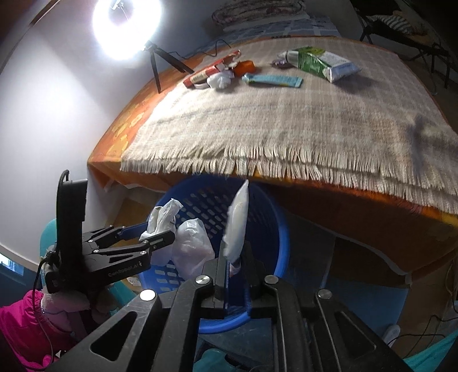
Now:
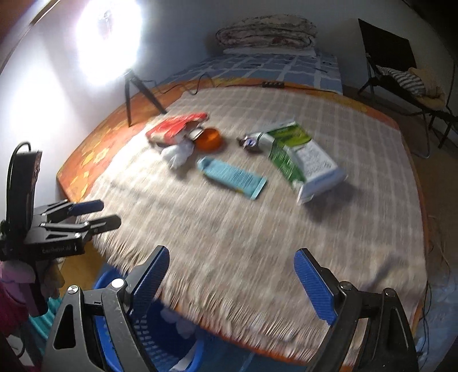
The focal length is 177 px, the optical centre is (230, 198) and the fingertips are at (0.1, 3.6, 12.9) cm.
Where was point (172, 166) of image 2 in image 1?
[219, 87]
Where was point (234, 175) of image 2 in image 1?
[275, 78]
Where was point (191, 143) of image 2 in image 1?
[231, 71]
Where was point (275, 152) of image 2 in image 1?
[302, 60]
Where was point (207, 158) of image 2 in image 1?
[249, 74]
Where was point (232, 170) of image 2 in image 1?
[273, 75]
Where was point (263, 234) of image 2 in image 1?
[315, 102]
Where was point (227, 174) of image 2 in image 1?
[270, 78]
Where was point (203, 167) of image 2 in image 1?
[249, 78]
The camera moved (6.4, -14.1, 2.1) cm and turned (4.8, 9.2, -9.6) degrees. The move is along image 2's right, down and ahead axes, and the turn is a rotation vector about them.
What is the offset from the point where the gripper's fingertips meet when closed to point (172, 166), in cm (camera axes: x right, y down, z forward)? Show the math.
Match in image 1: (219, 87)
Lens distortion: too large to triangulate
Depth: about 27.4 cm
Right of the camera: about -9.5 cm
Down from the camera: about -5.2 cm
Offset = (right, down, depth) - fingertips = (-9.5, -5.2, 27.4) - (0.1, 3.6, 12.9) = (-9.6, -8.8, 14.5) cm
Between the fingers? no
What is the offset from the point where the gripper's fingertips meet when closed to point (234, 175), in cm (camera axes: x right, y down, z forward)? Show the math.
Match in image 1: (275, 78)
Lens distortion: too large to triangulate
Depth: about 25.4 cm
Right of the camera = (x - centre x) * depth / focal length = (234 - 230) * 25.4 / 177 = 0.6 cm
Down from the camera = (y - centre y) * depth / focal length = (175 - 198) * 25.4 / 177 = -3.3 cm
Offset = (right, down, depth) - fingertips = (0.6, -3.3, 25.4) - (0.1, 3.6, 12.9) = (0.5, -6.9, 12.5) cm
Between the fingers? no
